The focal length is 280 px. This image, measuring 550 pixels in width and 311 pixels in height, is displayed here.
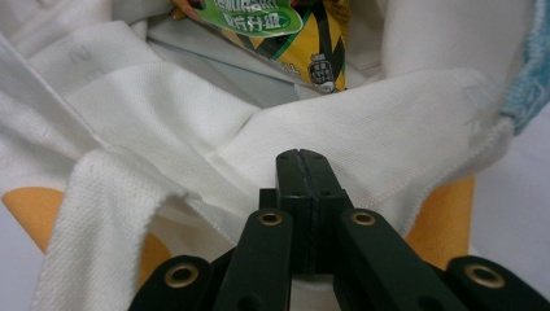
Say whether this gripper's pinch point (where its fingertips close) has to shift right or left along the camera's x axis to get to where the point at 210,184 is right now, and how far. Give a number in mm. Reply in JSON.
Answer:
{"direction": "left", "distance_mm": 34}

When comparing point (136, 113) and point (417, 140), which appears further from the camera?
point (136, 113)

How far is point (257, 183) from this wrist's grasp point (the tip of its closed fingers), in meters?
0.02

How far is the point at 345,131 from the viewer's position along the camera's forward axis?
108 millimetres

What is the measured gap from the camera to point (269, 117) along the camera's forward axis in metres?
0.12

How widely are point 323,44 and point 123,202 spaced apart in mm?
102

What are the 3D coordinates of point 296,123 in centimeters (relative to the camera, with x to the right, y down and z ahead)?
(0.9, -1.3, 11.8)

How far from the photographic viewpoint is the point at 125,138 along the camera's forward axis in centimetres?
12.2

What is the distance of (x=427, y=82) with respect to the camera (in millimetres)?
99

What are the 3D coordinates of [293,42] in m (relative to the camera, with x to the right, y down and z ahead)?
(0.009, -0.050, 0.125)

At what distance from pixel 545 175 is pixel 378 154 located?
84mm

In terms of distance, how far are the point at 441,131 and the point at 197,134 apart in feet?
0.32

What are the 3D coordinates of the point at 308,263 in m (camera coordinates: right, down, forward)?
(0.009, 0.031, 0.079)

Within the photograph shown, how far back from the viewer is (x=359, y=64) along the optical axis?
0.550ft

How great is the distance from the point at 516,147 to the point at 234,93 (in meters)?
0.15

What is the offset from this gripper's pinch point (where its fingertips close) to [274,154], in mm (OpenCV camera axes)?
(-9, -7, 4)

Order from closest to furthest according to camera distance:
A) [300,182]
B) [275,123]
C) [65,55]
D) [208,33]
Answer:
[300,182] → [275,123] → [65,55] → [208,33]

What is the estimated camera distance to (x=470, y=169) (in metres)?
0.10

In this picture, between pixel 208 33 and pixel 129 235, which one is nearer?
pixel 129 235

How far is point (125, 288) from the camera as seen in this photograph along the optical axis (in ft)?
0.26

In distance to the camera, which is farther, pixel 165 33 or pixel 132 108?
pixel 165 33

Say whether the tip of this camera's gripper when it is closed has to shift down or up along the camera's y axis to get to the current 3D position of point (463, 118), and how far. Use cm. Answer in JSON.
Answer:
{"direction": "up", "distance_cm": 1.9}

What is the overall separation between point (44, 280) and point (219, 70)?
0.449 feet

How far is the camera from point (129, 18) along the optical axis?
0.18m

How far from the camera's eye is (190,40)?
7.38 inches

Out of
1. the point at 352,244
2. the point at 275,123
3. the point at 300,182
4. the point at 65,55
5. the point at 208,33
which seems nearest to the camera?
the point at 352,244
